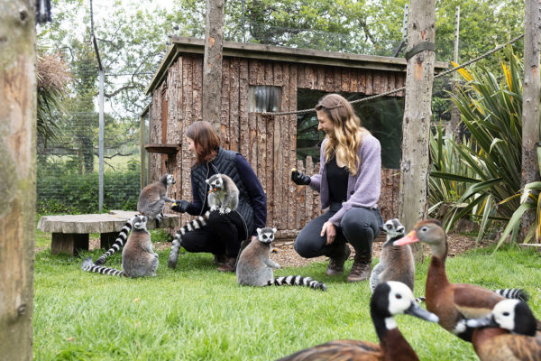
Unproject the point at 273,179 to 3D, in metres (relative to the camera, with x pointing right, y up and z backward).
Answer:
(0.06, 0.02, -8.20)

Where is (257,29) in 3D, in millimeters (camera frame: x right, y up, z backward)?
(-340, 3925, -11844)

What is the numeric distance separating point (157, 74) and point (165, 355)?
8.39m

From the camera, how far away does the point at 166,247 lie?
786 cm

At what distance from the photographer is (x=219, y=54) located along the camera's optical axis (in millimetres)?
6645

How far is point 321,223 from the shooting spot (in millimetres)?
4871

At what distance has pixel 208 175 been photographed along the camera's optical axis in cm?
556

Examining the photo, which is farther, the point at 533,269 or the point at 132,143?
the point at 132,143

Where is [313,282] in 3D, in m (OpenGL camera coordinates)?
(0.40, -0.94, -4.21)

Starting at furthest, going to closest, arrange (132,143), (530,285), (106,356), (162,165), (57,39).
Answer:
(57,39) → (132,143) → (162,165) → (530,285) → (106,356)

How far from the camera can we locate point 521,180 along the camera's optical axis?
5.79 meters

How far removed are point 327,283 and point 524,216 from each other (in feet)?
9.55

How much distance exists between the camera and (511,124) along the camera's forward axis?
605cm

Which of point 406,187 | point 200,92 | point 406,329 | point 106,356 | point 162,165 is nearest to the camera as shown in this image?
point 106,356

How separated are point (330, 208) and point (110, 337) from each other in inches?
121

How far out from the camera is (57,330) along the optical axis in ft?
8.16

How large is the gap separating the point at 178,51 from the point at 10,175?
20.7 ft

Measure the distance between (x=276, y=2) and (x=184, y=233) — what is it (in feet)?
71.4

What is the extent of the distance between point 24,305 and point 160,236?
287 inches

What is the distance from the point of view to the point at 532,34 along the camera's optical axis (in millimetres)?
5715

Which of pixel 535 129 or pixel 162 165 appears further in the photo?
pixel 162 165

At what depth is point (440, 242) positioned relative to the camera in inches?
92.0

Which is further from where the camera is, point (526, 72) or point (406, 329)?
point (526, 72)
